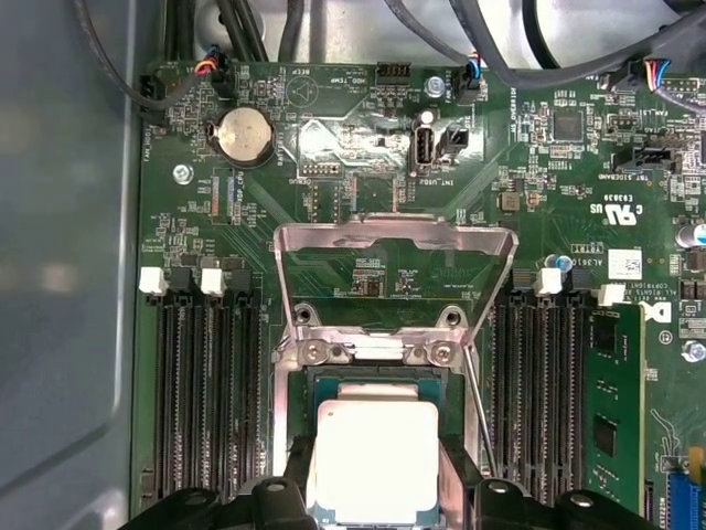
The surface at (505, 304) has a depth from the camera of 162 millimetres.
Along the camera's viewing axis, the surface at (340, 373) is 157 millimetres out.
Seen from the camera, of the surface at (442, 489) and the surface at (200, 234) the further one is the surface at (200, 234).
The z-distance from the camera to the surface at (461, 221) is 166 millimetres.
